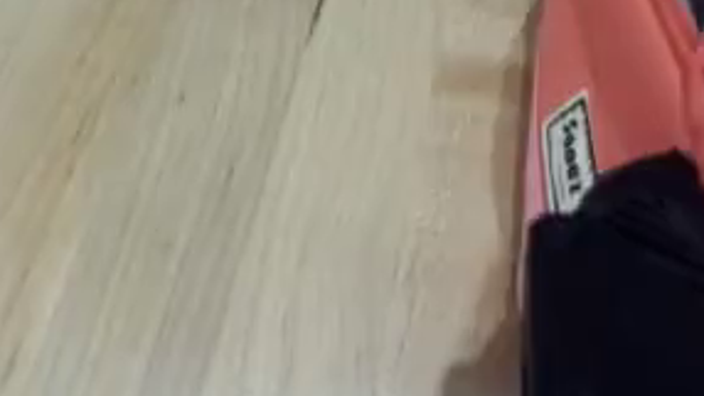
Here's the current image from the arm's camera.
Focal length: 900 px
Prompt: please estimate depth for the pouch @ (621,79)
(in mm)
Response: around 206 mm

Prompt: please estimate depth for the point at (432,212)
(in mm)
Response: around 279 mm

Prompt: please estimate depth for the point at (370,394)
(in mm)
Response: around 255 mm

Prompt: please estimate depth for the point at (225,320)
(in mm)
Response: around 266 mm

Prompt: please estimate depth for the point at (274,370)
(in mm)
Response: around 259 mm

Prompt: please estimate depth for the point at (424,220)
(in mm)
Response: around 278 mm

